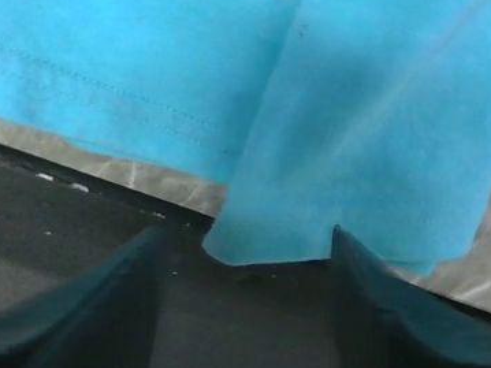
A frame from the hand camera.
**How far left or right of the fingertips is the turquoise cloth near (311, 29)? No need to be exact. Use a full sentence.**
The left/right displacement of the turquoise cloth relative to the tool tip is 0.02 meters right.

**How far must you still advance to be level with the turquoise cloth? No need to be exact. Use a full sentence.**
The approach depth from the fingertips to the turquoise cloth is about 0.05 meters.

